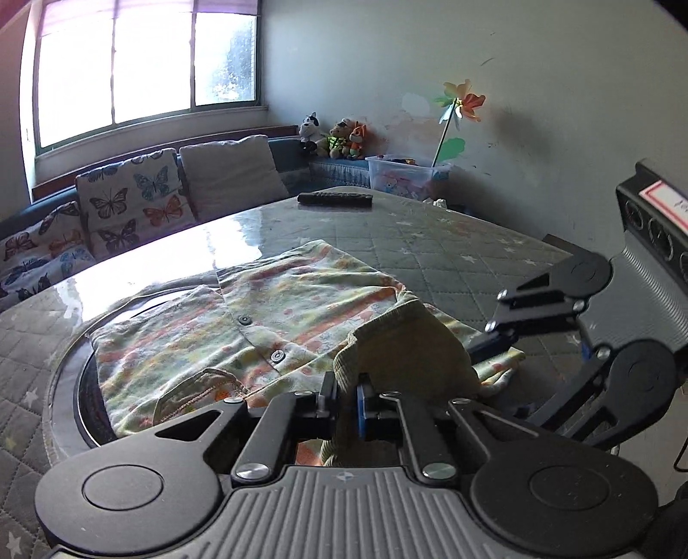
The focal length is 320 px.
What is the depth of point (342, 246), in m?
0.473
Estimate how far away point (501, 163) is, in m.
1.437
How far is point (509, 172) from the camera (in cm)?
142.4
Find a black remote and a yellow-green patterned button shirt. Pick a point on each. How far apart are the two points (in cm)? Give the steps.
Black remote: pixel (336, 199), depth: about 66.7 cm
Yellow-green patterned button shirt: pixel (275, 318), depth: about 31.9 cm
Gap in the image plane: about 24.4 cm
Depth gap = 66.7 - 31.9 = 34.8 cm
Distance = sqrt(gap in the image plane^2 + depth gap^2) = sqrt(24.4^2 + 34.8^2) = 42.5 cm
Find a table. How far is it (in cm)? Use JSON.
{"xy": [452, 258], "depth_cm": 44.7}
